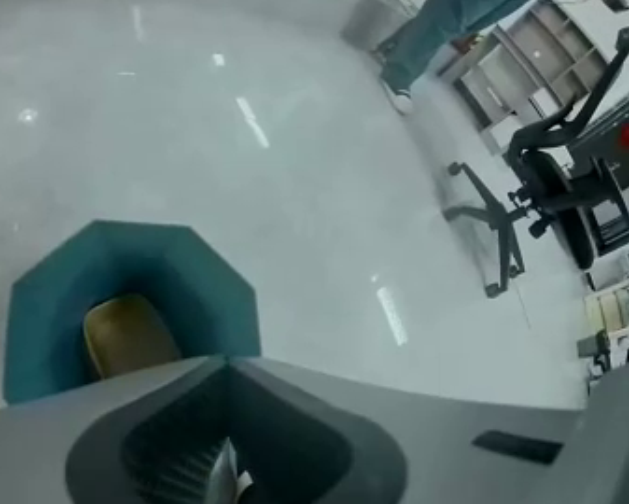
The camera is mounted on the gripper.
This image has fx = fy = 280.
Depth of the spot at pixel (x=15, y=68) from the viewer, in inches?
13.7 in
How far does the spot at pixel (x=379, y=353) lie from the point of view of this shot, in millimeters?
747 mm
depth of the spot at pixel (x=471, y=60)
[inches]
89.5 in
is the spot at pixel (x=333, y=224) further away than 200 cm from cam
no
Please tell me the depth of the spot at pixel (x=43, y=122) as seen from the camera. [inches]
15.2 in
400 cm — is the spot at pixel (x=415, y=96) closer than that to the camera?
yes
